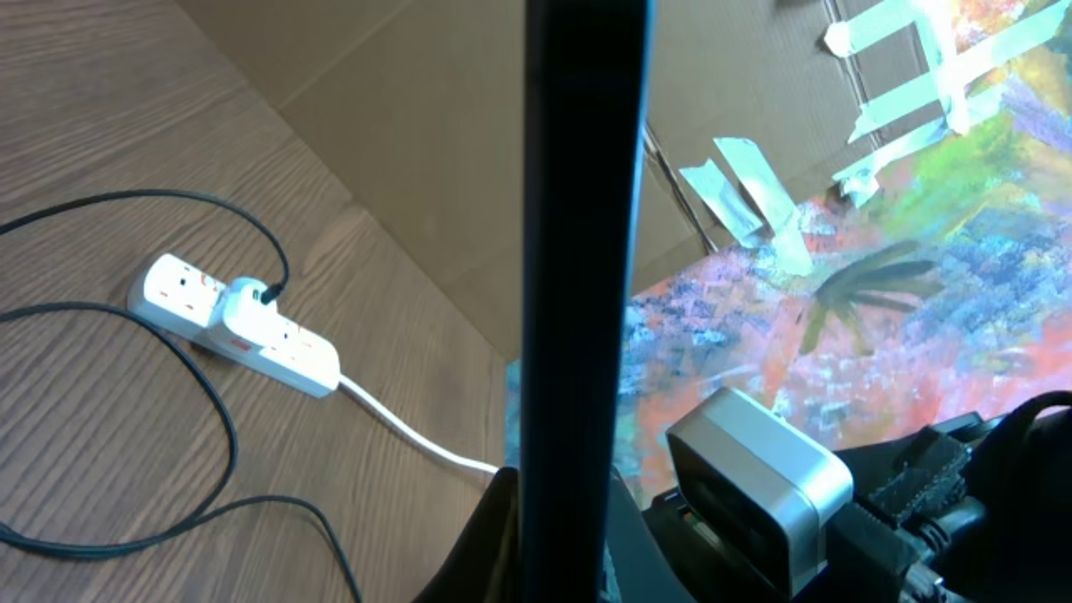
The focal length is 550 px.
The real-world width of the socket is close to 7 centimeters.
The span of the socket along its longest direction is 21 centimeters.
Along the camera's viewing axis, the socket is 48 centimeters out.
